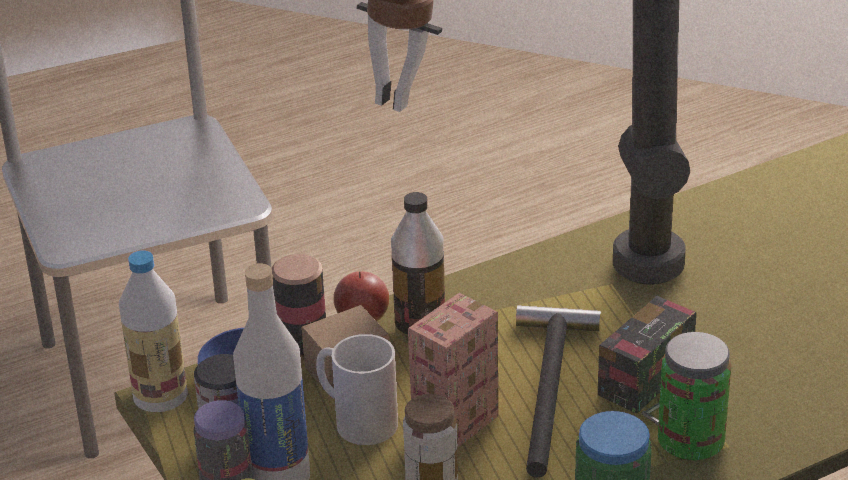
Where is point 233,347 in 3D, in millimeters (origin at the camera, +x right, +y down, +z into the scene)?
(-248, 140, 2340)

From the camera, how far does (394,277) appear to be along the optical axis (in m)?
2.32

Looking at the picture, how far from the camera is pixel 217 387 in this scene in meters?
2.11

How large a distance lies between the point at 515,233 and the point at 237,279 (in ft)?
2.09

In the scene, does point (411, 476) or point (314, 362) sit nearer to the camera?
point (411, 476)

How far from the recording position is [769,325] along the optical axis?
2.37 meters

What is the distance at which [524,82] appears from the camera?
463.9 centimetres

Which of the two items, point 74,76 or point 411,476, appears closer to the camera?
point 411,476

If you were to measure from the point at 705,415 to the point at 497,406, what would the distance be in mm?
265

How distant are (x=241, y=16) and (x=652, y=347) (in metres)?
2.99

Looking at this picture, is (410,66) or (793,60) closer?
(410,66)

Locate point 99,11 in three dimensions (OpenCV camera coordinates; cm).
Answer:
(-61.9, -43.6, 342.3)

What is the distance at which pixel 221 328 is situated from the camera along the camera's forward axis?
149.96 inches

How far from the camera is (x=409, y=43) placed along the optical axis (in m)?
2.20

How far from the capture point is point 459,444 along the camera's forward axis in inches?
86.06

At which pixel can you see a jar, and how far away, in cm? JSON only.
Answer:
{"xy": [430, 439], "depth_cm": 205.1}

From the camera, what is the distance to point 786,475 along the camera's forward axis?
2.13 m

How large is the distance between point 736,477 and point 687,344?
0.559ft
